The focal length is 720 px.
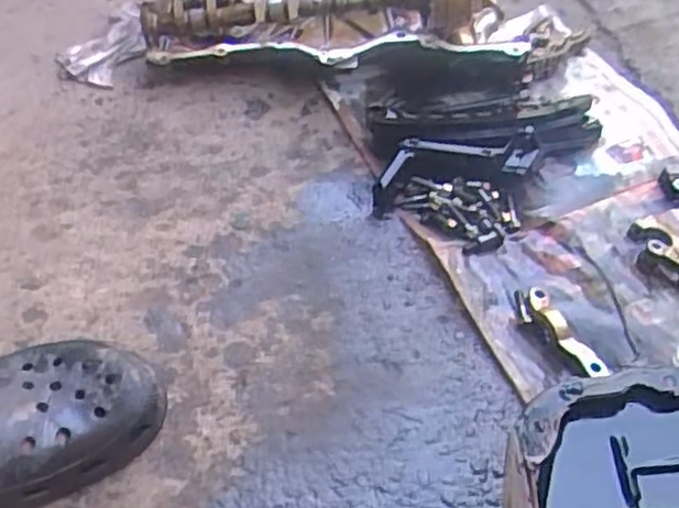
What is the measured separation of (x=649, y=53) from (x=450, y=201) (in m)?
0.316

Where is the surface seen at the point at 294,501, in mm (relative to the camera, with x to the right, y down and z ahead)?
(-32, 174, 502)

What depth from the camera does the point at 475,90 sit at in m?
0.761

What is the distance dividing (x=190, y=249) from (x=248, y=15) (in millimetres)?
258

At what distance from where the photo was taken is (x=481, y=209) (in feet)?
2.225

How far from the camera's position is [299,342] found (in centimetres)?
59.0

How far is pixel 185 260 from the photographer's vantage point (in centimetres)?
62.7

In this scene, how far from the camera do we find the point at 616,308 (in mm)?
619

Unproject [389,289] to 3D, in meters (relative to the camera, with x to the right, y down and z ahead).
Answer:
(0.043, 0.031, 0.632)

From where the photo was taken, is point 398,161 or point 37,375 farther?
point 398,161

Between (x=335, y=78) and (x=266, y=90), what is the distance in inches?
2.93

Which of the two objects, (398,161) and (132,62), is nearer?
(398,161)

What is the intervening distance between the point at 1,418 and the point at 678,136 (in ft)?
2.163

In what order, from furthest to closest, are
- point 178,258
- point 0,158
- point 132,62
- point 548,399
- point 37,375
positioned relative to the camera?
point 132,62, point 0,158, point 178,258, point 37,375, point 548,399

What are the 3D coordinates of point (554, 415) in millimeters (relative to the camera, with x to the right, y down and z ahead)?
(127, 96, 431)

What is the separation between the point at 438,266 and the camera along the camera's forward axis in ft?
2.138

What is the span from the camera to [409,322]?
0.611 metres

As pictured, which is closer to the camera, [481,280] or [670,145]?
[481,280]

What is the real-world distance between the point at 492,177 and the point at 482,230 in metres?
0.054

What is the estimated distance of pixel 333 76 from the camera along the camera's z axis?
30.54 inches

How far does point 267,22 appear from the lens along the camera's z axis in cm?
74.7

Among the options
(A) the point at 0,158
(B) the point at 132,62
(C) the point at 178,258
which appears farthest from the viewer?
(B) the point at 132,62

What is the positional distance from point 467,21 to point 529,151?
0.485ft
